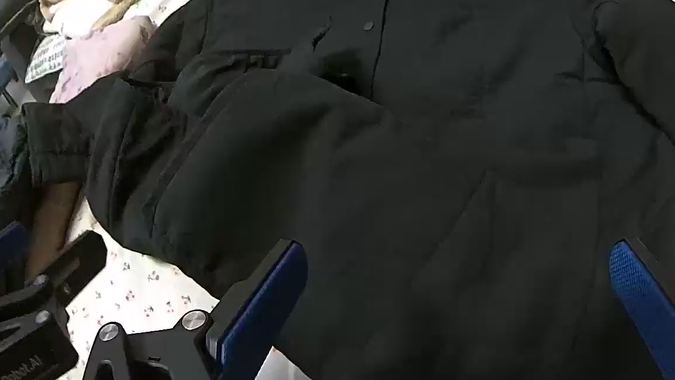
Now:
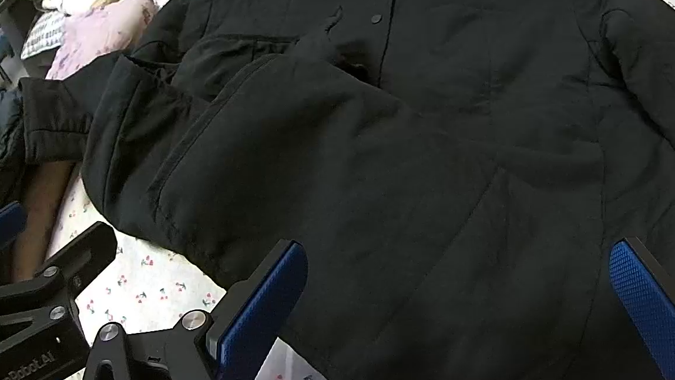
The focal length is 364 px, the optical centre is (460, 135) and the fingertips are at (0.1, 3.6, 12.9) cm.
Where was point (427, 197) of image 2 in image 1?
[410, 204]
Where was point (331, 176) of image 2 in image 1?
[314, 187]
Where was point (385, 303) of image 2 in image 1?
[371, 314]
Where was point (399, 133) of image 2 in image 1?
[382, 141]
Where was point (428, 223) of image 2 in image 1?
[411, 230]
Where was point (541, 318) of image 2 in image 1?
[532, 322]
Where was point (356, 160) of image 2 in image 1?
[339, 171]
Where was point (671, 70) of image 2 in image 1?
[666, 61]
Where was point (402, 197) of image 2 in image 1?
[384, 205]
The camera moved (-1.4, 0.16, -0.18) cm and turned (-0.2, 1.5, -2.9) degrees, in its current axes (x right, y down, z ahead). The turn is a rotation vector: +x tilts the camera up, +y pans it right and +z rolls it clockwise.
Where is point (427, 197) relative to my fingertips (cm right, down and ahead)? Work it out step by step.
Match in image 1: (410, 204)
Lens distortion: small
With the camera's turn undone = (410, 204) rotated by (0.2, -1.5, 2.9) degrees = (397, 200)
Disparity in x = 397 - 427 = -30 px
Pixels from centre = 397 - 460 = -63 px
Depth = (focal length * move right - pixels from centre * move ahead) / disparity = (364 * (-1.4) - (-63) * (-0.18)) / (-30) = (-509.6 - 11.34) / (-30) = -520.94 / (-30) = 17.4 cm
Right of the camera = (x - centre x) * depth / focal length = (427 - 460) * 17.4 / 364 = -1.6 cm
Down from the camera = (y - centre y) * depth / focal length = (197 - 135) * 17.4 / 364 = 3.0 cm
Offset = (right, down, depth) - fingertips = (-1.6, 3.0, 17.4) - (0.1, 3.6, 12.9) = (-1.7, -0.6, 4.5) cm
Between the fingers? no
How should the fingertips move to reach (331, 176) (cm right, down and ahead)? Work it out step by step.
Match in image 1: (314, 187)
Lens distortion: too large to triangulate
Estimated depth: about 16.7 cm
Right of the camera: about -6.2 cm
Down from the camera: about 2.0 cm
Offset = (right, down, depth) - fingertips = (-6.2, 2.0, 16.7) - (0.1, 3.6, 12.9) = (-6.3, -1.6, 3.8) cm
Between the fingers? no
